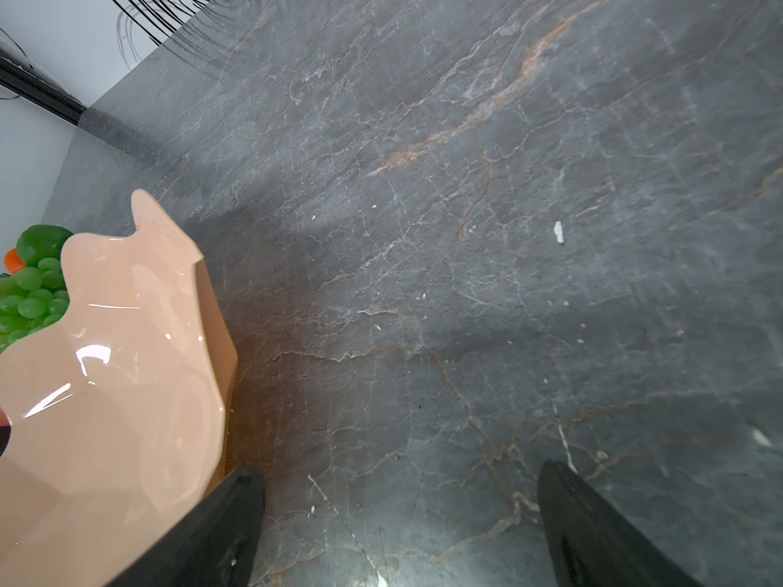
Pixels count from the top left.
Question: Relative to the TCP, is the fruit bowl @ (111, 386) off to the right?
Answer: no

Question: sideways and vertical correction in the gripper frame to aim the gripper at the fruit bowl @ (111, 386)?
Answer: left 0.210 meters, down 0.080 meters

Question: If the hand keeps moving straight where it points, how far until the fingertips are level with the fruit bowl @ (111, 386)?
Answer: around 0.127 meters

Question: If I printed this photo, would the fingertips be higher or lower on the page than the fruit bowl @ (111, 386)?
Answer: lower

